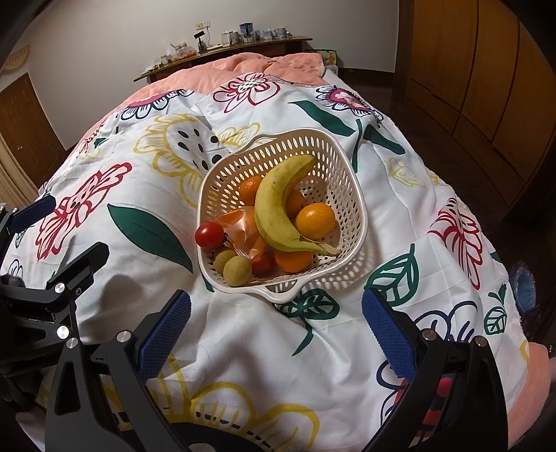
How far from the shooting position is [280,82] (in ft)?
1.443

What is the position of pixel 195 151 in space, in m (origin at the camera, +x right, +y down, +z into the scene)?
(-0.123, -0.119, 0.295)

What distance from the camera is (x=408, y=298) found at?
15.1cm

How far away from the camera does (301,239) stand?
0.203 metres

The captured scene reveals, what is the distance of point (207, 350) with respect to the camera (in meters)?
0.124

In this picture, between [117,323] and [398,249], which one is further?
[398,249]

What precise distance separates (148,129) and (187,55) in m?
2.493

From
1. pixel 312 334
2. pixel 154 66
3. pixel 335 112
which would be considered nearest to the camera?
pixel 312 334

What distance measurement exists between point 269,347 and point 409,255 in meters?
0.142

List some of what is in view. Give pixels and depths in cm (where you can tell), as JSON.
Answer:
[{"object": "tomato", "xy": [209, 235], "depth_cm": 19.8}, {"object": "crinkled clear wrapper", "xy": [243, 226]}, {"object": "oranges", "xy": [315, 220], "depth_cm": 22.0}, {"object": "basket", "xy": [352, 179], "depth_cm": 17.7}, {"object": "banana", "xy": [275, 209], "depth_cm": 20.2}]

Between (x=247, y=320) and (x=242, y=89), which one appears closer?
(x=247, y=320)

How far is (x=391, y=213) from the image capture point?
222mm

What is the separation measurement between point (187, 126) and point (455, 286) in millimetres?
422

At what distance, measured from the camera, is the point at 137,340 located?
0.202 ft

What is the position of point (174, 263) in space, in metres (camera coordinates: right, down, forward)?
(-0.089, 0.030, 0.171)

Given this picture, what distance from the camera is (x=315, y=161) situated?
237 millimetres

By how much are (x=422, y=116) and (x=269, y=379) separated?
2.273m

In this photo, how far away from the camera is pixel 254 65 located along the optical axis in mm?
769
